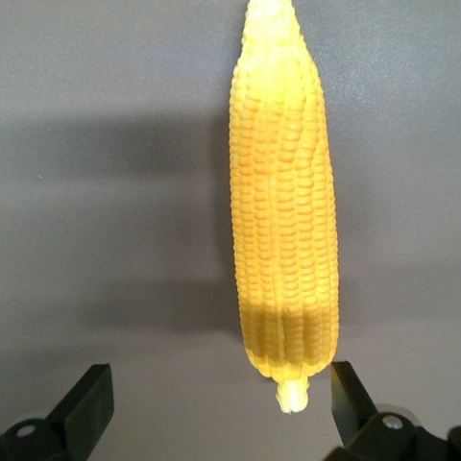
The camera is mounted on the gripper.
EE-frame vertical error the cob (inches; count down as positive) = -3.1
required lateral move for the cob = right
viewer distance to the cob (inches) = 6.1
